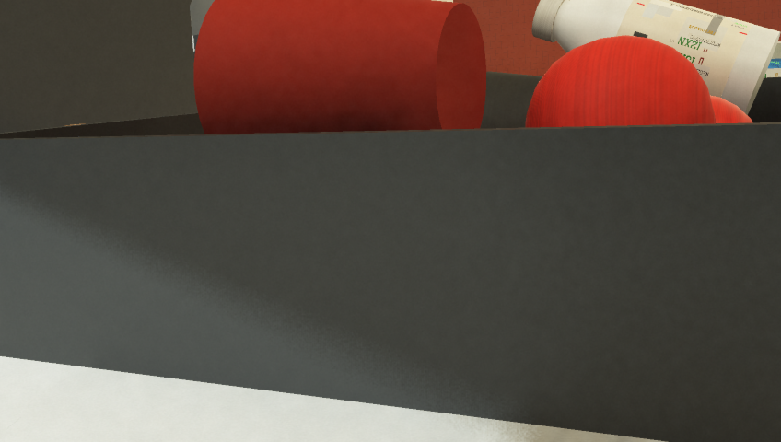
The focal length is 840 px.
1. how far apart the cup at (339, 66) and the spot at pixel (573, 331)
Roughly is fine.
14 cm.
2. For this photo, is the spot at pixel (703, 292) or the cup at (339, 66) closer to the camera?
The spot at pixel (703, 292).
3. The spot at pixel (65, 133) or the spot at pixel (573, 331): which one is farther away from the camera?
The spot at pixel (65, 133).
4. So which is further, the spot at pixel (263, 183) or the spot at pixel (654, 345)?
The spot at pixel (263, 183).
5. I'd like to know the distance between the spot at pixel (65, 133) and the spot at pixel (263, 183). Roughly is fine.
15 cm.
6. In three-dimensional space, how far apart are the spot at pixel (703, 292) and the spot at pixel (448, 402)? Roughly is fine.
7 cm.
